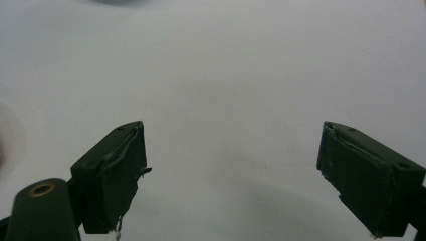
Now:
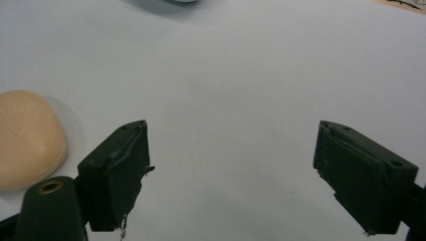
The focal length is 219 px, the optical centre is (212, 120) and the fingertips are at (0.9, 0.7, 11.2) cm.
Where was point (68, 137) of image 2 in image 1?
[6, 139]
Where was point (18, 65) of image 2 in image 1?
out of view
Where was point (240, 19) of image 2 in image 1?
out of view
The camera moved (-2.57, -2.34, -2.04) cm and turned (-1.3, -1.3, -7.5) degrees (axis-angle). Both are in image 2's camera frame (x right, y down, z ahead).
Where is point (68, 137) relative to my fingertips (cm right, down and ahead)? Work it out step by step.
Match in image 1: (6, 139)
Lens distortion: small
Corrected for the turn = (6, 139) rotated by (1.3, 1.3, 7.5) degrees = (15, 108)
Disparity in x = 15 - 68 = -53 px
Pixels from centre = 15 - 212 = -197 px
Depth = (focal length * move right - pixels from centre * move ahead) / disparity = (219 * (-2.57) - (-197) * (-2.04)) / (-53) = (-562.83 - 401.88) / (-53) = -964.71 / (-53) = 18.2 cm
Right of the camera = (x - centre x) * depth / focal length = (68 - 212) * 18.2 / 219 = -12.0 cm
Down from the camera = (y - centre y) * depth / focal length = (137 - 120) * 18.2 / 219 = 1.4 cm
Offset = (right, down, depth) - fingertips = (-12.0, 1.4, 18.2) - (0.9, 0.7, 11.2) = (-12.9, 0.7, 7.0) cm
Between the fingers? no
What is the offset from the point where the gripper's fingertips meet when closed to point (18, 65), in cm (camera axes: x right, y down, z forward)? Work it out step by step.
Match in image 1: out of view, so can't triangulate
Estimated depth: about 23.1 cm
Right of the camera: about -20.7 cm
Down from the camera: about -5.8 cm
Offset = (right, down, depth) - fingertips = (-20.7, -5.8, 23.1) - (0.9, 0.7, 11.2) = (-21.6, -6.5, 11.9) cm
Between the fingers? no
